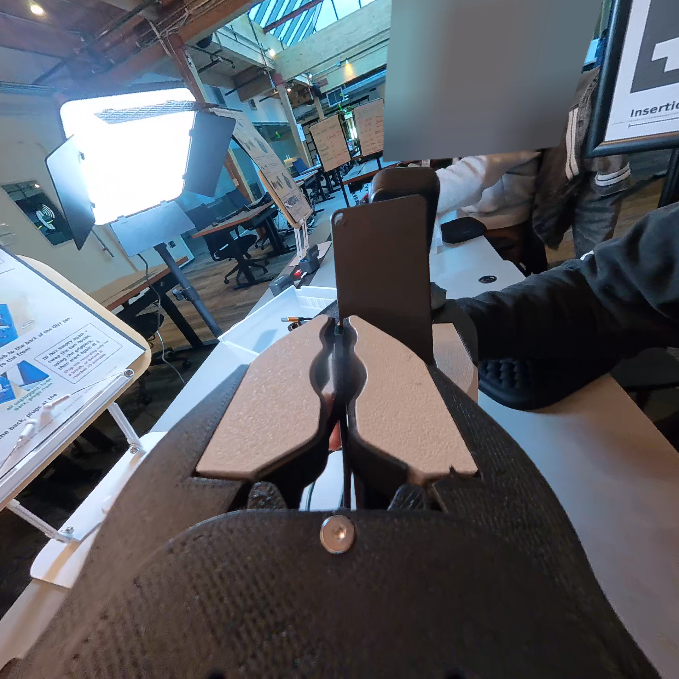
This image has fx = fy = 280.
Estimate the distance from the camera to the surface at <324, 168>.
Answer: Roughly 7.4ft.
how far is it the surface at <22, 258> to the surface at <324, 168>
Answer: Roughly 7.4ft.
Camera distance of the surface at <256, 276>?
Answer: Roughly 12.5ft.
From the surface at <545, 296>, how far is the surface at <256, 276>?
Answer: Roughly 12.5ft.
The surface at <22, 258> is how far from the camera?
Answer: Roughly 1.3ft.
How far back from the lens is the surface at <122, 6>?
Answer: Roughly 10.9ft.
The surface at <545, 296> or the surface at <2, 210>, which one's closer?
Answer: The surface at <545, 296>.
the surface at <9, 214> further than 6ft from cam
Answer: Yes.
